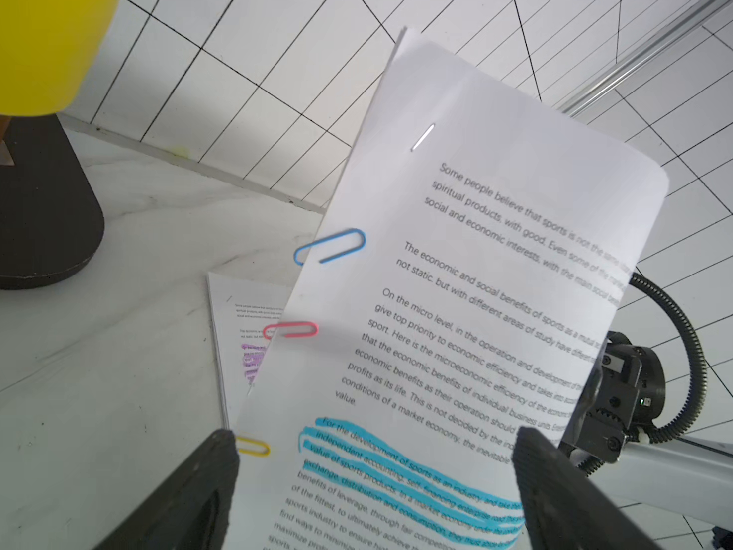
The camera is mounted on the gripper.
1. how far till the fingertips are even with the pink paperclip seen at (x=302, y=335)
(in centimetres)
6.0 cm.
2. Does pointing the jaws straight at the blue paperclip seen at (x=348, y=231) require an upward or a downward shift in the gripper camera image?
Up.
3. Along the approach direction, how far must the gripper still advance to reach the blue paperclip seen at (x=348, y=231)? (in centimetres)
7.8 cm.
4. is the gripper right of the pink paperclip seen at (x=302, y=335)
Yes.
